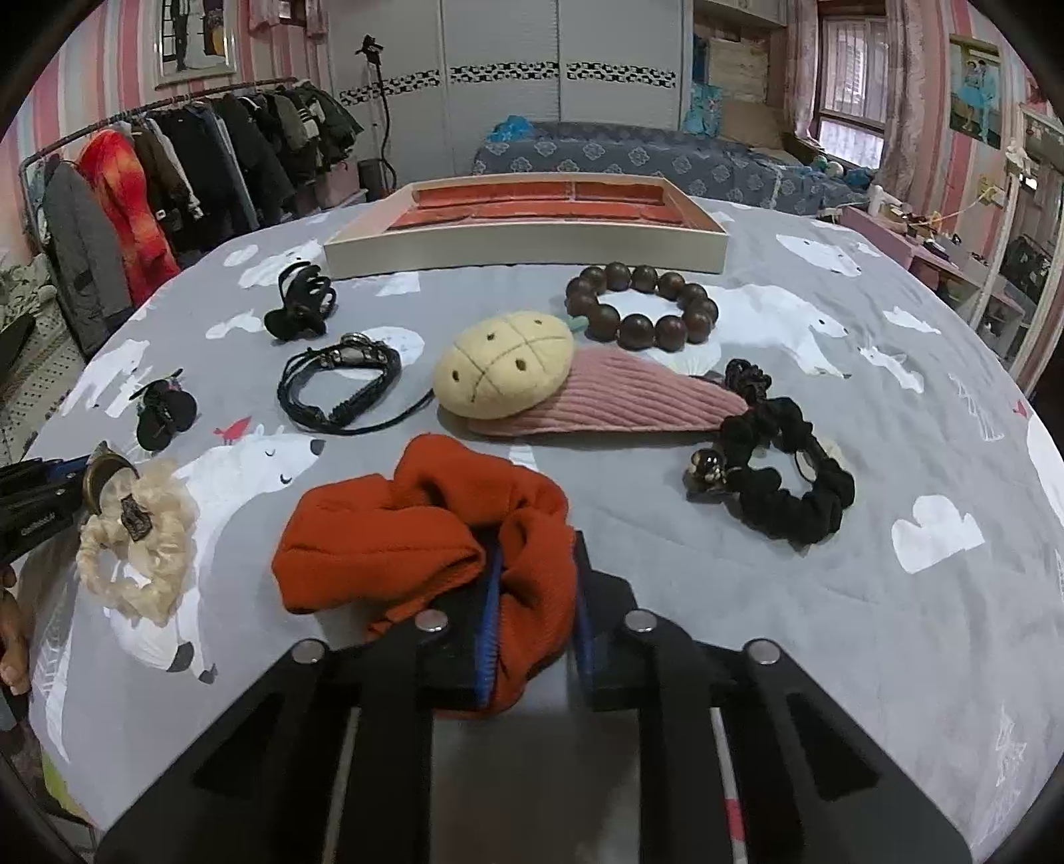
the plush pineapple clip width (cm): 6.0
greater camera distance (the orange scrunchie at x=426, y=539, the plush pineapple clip): plush pineapple clip
farthest of the jewelry tray and the black scrunchie at x=779, y=479: jewelry tray
